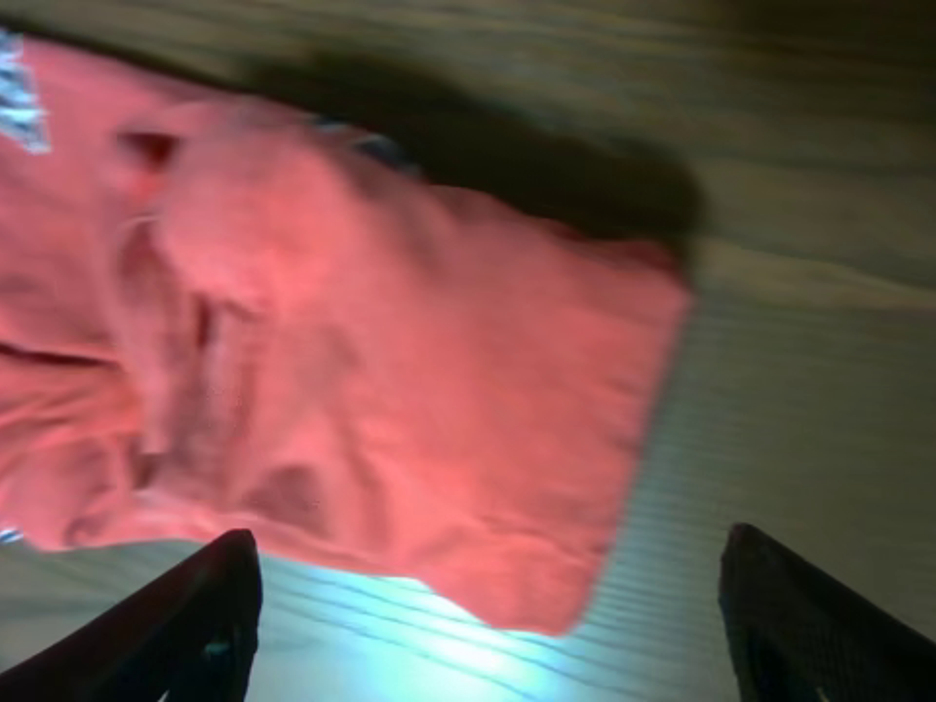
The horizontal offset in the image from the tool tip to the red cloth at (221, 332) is 0.09 metres left.
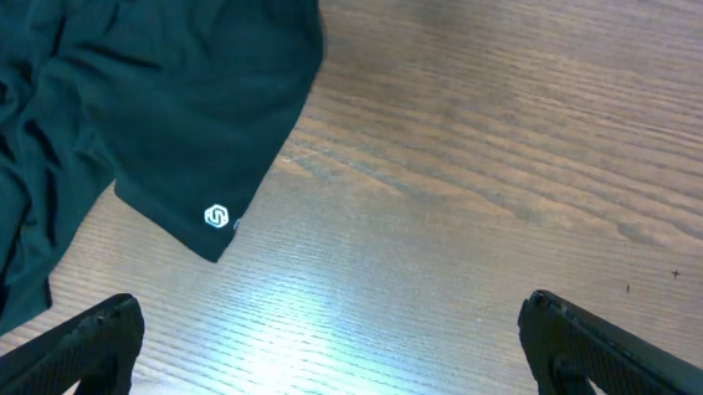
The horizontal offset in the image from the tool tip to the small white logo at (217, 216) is 0.09 metres left.
